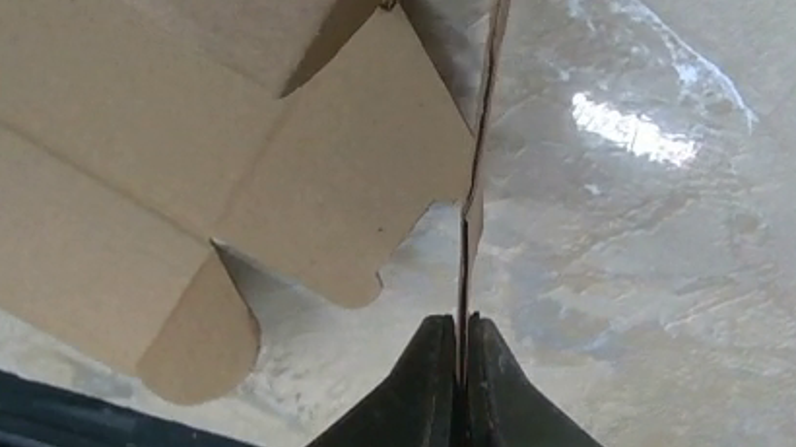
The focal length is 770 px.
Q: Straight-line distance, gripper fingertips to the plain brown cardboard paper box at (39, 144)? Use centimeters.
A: About 12.9 cm.
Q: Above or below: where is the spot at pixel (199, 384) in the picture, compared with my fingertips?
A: Below.
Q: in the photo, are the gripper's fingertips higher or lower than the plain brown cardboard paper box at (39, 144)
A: Lower.
